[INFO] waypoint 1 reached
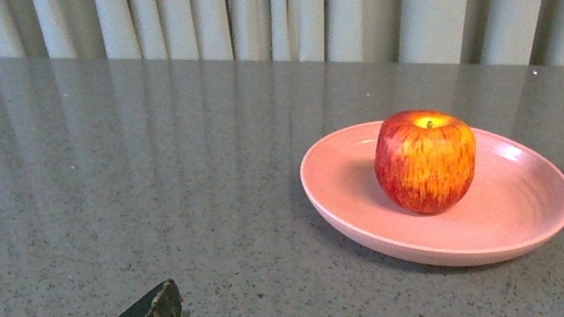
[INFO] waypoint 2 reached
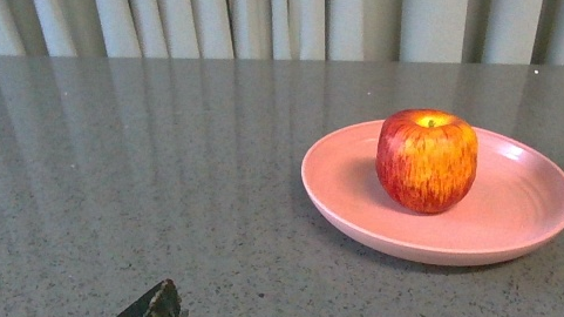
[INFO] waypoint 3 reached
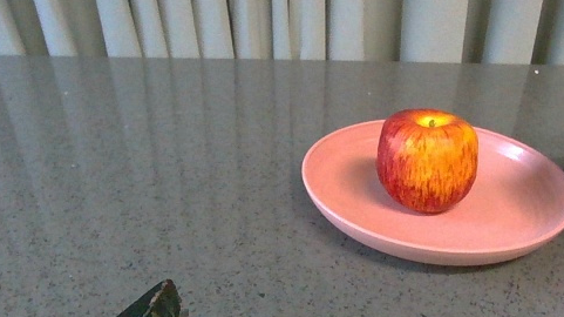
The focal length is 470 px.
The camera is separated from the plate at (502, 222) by 0.329 m.
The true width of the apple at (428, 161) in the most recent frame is 0.066 m.
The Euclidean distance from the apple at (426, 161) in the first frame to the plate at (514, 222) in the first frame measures 0.085 m.
